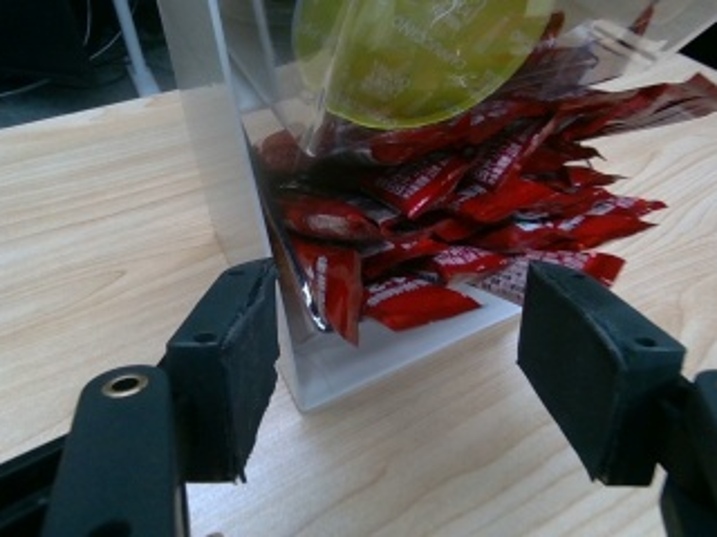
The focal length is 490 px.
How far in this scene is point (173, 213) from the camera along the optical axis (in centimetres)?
28.8

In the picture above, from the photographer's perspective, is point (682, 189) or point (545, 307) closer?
point (545, 307)

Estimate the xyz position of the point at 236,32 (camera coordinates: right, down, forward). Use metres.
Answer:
(-0.031, -0.061, 0.124)

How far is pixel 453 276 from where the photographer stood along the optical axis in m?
0.140

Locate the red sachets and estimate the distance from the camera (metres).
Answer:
(460,224), 0.154 metres

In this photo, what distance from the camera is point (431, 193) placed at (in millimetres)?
133

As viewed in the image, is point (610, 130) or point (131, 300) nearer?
point (610, 130)

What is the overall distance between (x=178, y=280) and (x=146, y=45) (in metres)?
1.769

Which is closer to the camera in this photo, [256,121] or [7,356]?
[256,121]

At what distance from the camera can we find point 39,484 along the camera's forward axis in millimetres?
63

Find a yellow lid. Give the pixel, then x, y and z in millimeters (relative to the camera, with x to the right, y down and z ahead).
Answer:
(415,54), at (12, -45, 102)

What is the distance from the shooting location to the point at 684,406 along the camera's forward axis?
70mm

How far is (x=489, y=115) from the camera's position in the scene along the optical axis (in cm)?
12.9

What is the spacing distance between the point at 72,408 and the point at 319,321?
13.2 centimetres

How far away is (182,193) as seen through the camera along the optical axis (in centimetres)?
30.0

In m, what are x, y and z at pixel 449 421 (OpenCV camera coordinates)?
(0.039, 0.067, 0.211)

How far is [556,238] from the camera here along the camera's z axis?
0.153 meters

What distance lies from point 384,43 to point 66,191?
272 millimetres

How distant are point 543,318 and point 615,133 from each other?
0.368 feet
